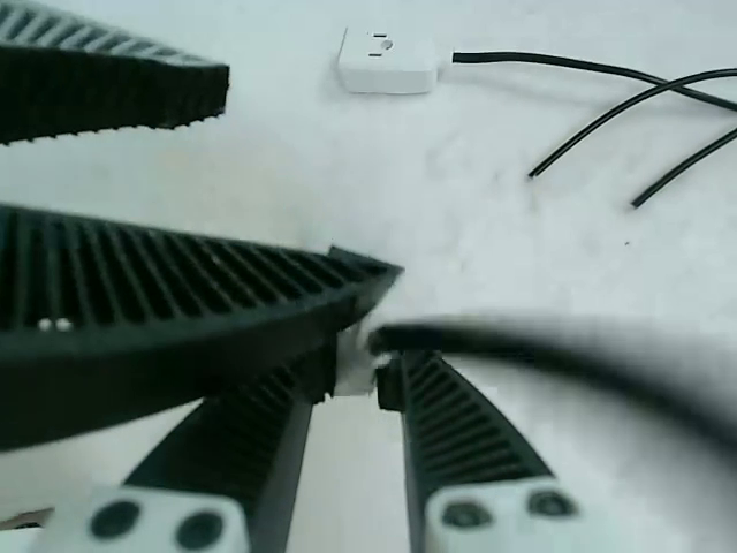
which farther pixel [228, 125] or the small white two-prong plug near [347, 378] = pixel [228, 125]
pixel [412, 449] z distance from camera = 91 mm
more distant: pixel [693, 427] or pixel [298, 386] = pixel [693, 427]
estimated depth of pixel [185, 23] = 334 mm
farther target (pixel [540, 267], pixel [720, 411]) = pixel [540, 267]
